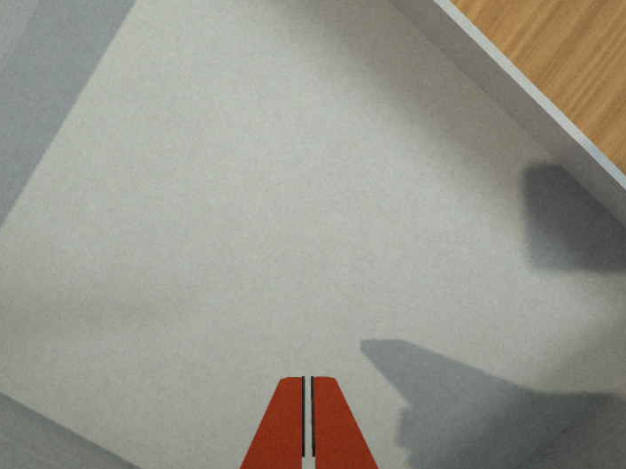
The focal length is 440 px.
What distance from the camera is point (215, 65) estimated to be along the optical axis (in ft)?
0.498

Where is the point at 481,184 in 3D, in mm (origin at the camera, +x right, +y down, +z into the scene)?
(64, -19, 167)

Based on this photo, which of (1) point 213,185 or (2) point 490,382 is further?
(2) point 490,382

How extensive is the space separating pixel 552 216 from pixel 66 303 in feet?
0.661

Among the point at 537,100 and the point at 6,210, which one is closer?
the point at 537,100

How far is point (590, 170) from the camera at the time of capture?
0.463 feet

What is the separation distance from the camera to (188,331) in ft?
0.622

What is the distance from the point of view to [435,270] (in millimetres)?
180

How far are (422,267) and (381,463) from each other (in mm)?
107

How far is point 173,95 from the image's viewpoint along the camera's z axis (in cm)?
15.5

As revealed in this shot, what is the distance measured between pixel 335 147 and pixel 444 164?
42mm

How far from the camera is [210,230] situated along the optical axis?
0.568 ft

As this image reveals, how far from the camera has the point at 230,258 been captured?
178mm

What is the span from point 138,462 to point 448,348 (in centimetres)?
16.0

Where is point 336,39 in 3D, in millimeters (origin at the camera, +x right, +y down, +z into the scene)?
(8, -67, 149)

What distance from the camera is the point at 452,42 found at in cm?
13.1

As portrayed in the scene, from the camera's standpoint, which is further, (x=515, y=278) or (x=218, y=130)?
(x=515, y=278)
